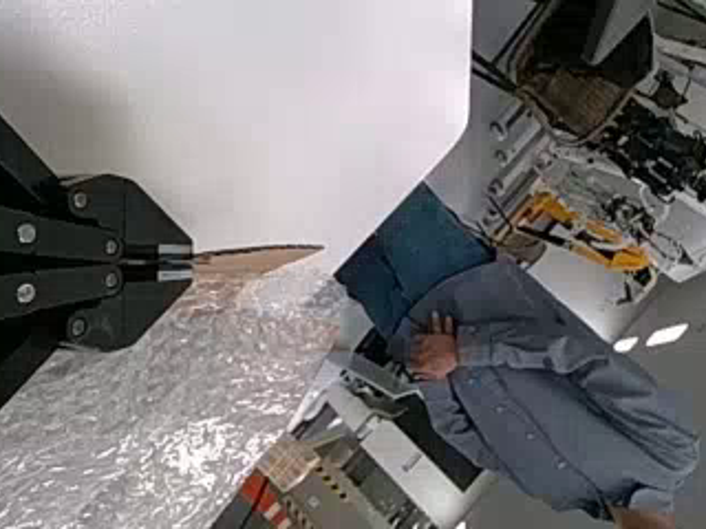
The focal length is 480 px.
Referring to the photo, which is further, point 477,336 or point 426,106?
point 477,336

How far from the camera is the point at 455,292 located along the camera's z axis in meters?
1.04

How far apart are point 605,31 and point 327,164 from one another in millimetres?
1000

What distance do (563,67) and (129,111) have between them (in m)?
1.84

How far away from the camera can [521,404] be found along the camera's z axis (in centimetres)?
100.3

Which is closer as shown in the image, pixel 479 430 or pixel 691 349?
pixel 479 430

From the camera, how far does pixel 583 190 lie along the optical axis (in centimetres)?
435.9

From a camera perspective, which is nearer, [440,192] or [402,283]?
[402,283]

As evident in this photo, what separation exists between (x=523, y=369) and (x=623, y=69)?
3.893ft

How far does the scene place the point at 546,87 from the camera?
1.87m

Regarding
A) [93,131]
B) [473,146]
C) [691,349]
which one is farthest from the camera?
[691,349]

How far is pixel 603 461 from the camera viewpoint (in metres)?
0.95

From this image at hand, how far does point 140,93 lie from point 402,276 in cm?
89.1

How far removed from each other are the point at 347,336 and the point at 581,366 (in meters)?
0.60

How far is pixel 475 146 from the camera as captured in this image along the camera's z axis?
3446 millimetres

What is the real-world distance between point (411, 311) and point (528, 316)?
0.26m

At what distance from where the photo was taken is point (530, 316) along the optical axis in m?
1.00

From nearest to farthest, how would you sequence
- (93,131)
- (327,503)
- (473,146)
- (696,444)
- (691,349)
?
(93,131) → (696,444) → (473,146) → (691,349) → (327,503)

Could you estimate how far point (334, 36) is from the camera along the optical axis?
35.1 centimetres

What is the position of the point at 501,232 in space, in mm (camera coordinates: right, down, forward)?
(1419, -304, 4456)

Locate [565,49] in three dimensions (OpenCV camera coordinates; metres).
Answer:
(0.755, -0.764, 1.633)

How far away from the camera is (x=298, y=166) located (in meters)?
0.42

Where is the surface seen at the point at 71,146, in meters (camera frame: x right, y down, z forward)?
(-0.152, -0.064, 0.267)
